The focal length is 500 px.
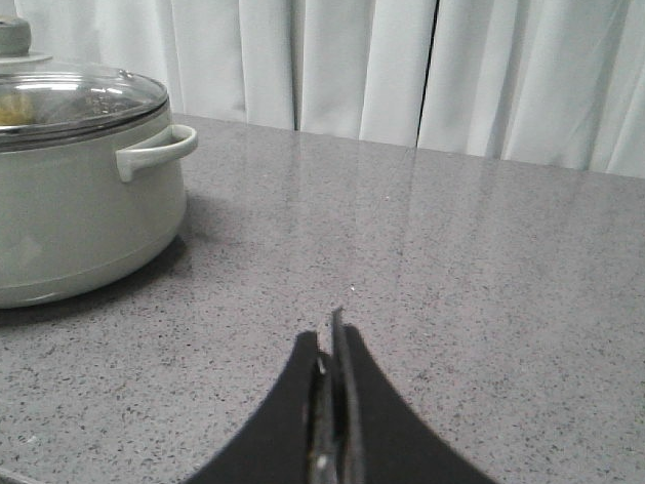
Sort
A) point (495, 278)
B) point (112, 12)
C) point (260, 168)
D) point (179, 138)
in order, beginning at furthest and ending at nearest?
point (112, 12), point (260, 168), point (495, 278), point (179, 138)

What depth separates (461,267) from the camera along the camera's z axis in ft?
1.574

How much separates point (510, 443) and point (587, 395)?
0.253 ft

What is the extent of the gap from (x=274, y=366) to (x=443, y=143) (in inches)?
20.86

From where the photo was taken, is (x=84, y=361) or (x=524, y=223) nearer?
(x=84, y=361)

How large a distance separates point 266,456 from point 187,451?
250 millimetres

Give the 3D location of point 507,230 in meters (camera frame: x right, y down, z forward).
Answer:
(0.200, -0.013, 0.551)

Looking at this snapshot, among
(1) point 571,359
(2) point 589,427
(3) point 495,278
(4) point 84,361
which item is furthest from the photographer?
(3) point 495,278

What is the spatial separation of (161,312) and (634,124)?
2.131 feet

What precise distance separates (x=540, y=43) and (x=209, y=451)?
0.643 m

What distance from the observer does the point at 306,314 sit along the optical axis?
406 mm

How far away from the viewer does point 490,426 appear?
31.8 cm

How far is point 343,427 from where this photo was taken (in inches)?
3.52

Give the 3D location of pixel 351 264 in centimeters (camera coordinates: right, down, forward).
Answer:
(2.7, 2.1, 47.6)

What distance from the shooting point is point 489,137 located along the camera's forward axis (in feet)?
2.452

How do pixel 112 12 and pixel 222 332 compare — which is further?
pixel 112 12

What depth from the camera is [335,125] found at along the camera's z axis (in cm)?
81.3

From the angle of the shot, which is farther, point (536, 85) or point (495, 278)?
point (536, 85)

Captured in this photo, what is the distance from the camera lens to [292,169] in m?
0.676

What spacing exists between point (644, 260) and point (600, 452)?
0.276 m

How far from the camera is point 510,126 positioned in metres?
0.741

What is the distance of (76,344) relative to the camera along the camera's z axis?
36.3 cm

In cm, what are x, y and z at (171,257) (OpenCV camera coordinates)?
(-14.0, 1.5, 46.8)
